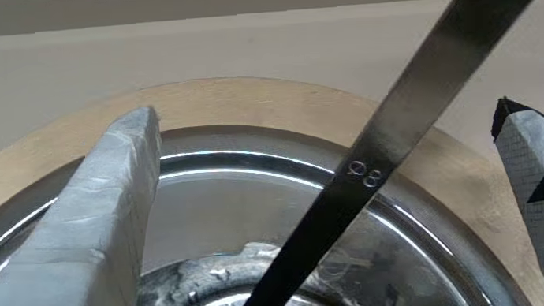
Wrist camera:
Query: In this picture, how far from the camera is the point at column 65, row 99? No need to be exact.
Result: 23 cm.
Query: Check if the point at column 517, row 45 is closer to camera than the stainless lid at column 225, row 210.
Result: No.
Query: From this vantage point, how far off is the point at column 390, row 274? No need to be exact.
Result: 18 cm.
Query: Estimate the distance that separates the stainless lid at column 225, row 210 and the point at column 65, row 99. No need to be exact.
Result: 9 cm.
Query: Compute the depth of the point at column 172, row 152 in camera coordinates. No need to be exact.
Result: 20 cm.
